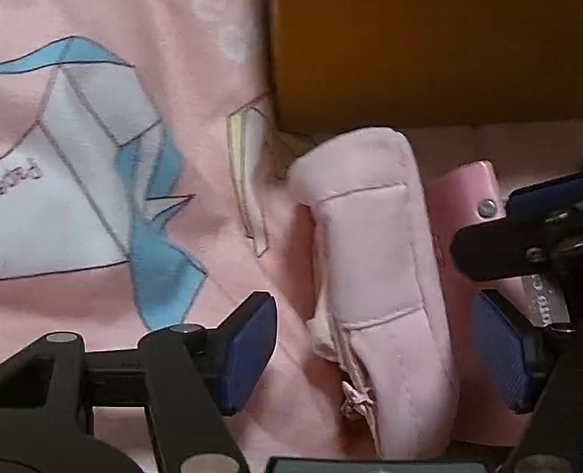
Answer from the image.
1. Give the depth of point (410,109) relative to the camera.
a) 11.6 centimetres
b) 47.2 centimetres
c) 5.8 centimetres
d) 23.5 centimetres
d)
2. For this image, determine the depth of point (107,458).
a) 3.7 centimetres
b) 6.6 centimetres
b)
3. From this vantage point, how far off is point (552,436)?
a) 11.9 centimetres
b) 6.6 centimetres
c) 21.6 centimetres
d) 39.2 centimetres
b)
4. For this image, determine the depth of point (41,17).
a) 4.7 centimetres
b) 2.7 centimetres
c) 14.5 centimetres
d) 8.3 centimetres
c)
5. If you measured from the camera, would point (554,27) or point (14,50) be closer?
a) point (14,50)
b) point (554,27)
a)
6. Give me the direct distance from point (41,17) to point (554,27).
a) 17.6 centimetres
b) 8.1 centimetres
a)
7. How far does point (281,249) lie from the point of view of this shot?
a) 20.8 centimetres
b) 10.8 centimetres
a)
